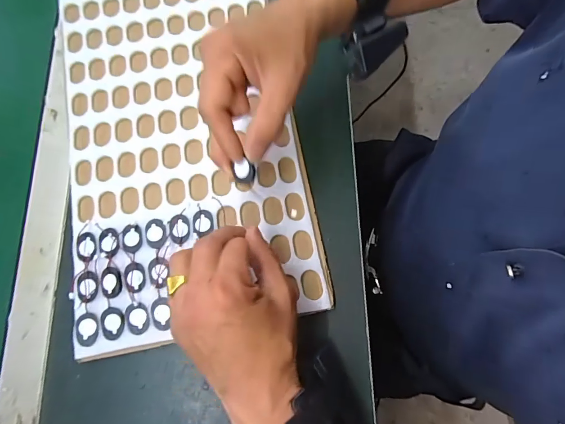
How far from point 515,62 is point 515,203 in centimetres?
9.9

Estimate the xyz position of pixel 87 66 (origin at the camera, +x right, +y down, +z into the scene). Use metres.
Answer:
(-0.218, -0.162, 0.391)

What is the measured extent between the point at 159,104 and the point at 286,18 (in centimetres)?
17.6

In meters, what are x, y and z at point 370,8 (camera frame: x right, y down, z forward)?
(0.076, -0.175, 0.302)

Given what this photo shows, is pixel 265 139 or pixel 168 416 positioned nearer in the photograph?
pixel 265 139

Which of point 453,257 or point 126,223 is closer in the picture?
point 453,257

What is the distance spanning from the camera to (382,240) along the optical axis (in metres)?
0.455

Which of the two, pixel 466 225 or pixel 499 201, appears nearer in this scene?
pixel 499 201

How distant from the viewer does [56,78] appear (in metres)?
0.397

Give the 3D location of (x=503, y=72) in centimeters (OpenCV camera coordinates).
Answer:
(15.4, -9.7, 24.5)

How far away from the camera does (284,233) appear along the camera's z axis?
340 millimetres

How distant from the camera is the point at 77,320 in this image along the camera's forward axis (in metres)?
0.321

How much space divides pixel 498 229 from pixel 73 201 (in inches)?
14.67

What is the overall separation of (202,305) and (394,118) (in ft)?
3.384

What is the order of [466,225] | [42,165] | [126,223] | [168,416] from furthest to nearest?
1. [42,165]
2. [126,223]
3. [168,416]
4. [466,225]

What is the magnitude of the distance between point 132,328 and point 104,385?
0.058 m

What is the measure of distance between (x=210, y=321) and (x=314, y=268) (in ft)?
0.419

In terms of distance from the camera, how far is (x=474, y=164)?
0.250 meters

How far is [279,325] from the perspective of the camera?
0.811 ft

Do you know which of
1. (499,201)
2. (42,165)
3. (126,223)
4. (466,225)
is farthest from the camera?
(42,165)

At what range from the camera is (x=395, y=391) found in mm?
497

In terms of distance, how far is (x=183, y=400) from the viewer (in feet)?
1.028

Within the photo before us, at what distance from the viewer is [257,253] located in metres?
0.281
